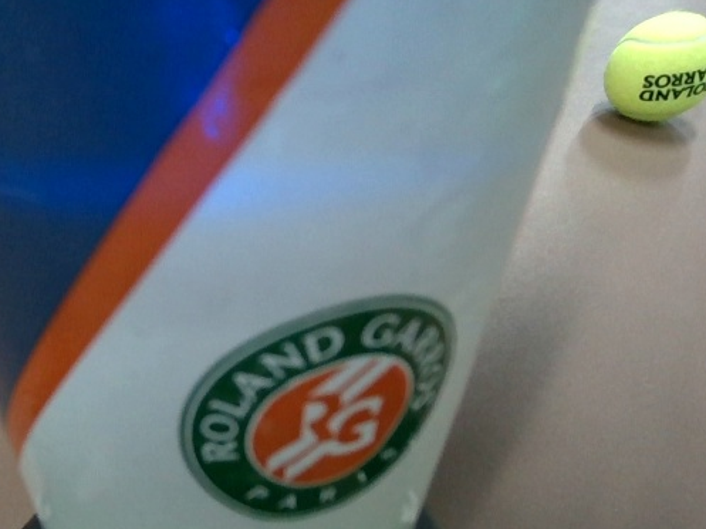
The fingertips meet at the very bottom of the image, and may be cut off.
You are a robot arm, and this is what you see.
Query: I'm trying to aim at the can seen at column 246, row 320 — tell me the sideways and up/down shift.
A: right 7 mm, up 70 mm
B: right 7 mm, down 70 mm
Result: A
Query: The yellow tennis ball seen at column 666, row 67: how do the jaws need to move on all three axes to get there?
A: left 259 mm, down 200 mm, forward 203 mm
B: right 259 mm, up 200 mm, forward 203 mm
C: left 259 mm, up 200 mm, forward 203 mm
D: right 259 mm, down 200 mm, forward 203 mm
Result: B
